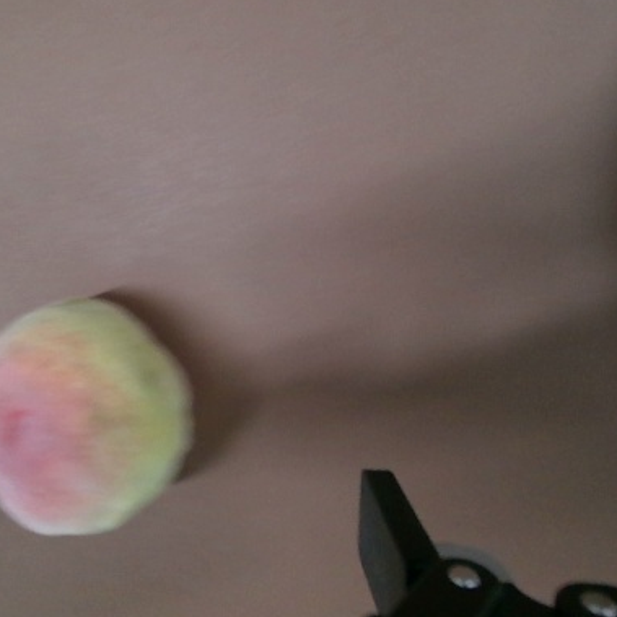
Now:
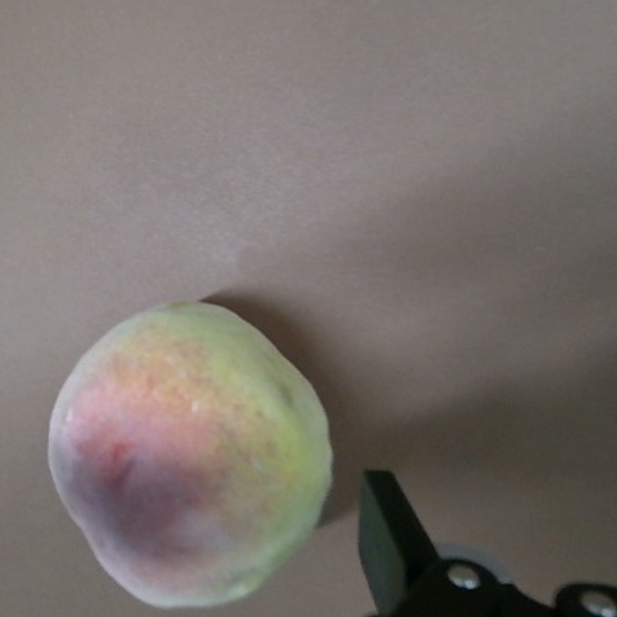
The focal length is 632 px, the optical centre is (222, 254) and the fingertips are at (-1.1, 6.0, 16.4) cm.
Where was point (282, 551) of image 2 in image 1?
[140, 496]
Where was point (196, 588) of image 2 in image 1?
[71, 520]
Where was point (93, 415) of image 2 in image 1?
out of view
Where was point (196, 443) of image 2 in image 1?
[74, 413]
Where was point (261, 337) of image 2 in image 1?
[136, 331]
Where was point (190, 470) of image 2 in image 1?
[68, 433]
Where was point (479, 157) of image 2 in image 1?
[325, 196]
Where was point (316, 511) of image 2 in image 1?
[170, 467]
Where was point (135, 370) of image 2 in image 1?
[31, 355]
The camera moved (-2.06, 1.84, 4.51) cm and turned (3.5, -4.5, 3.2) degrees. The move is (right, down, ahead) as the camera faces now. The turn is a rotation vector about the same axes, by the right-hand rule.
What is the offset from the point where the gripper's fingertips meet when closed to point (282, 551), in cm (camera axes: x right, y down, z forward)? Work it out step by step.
Match in image 1: (140, 496)
Lens distortion: small
With the camera's turn undone = (140, 496) rotated by (-3.5, 4.5, -3.2) degrees = (204, 543)
Disparity in x = 204 − 282 = -78 px
Pixels from centre = 204 − 222 = -18 px
Depth = (focal length × move right − pixels from centre × move ahead) / disparity = (632 × (-2.06) − (-18) × 4.51) / (-78) = (-1301.92 − (-81.18)) / (-78) = -1220.74 / (-78) = 15.7 cm
Right of the camera = (x − centre x) × depth / focal length = (282 − 222) × 15.7 / 632 = 1.5 cm
Down from the camera = (y − centre y) × depth / focal length = (551 − 254) × 15.7 / 632 = 7.4 cm
Offset = (right, down, depth) − fingertips = (1.5, 7.4, 15.7) − (-1.1, 6.0, 16.4) = (2.6, 1.4, -0.7) cm
Between the fingers? maybe
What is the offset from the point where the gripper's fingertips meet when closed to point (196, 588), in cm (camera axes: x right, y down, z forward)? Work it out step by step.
Match in image 1: (71, 520)
Lens distortion: small
With the camera's turn undone = (71, 520) rotated by (-3.5, 4.5, -3.2) degrees = (135, 569)
Disparity in x = 135 − 196 = -61 px
Pixels from centre = 135 − 222 = -87 px
Depth = (focal length × move right − pixels from centre × move ahead) / disparity = (632 × (-2.06) − (-87) × 4.51) / (-61) = (-1301.92 − (-392.37)) / (-61) = -909.55 / (-61) = 14.9 cm
Right of the camera = (x − centre x) × depth / focal length = (196 − 222) × 14.9 / 632 = -0.6 cm
Down from the camera = (y − centre y) × depth / focal length = (588 − 254) × 14.9 / 632 = 7.9 cm
Offset = (right, down, depth) − fingertips = (-0.6, 7.9, 14.9) − (-1.1, 6.0, 16.4) = (0.5, 1.9, -1.5) cm
Between the fingers? maybe
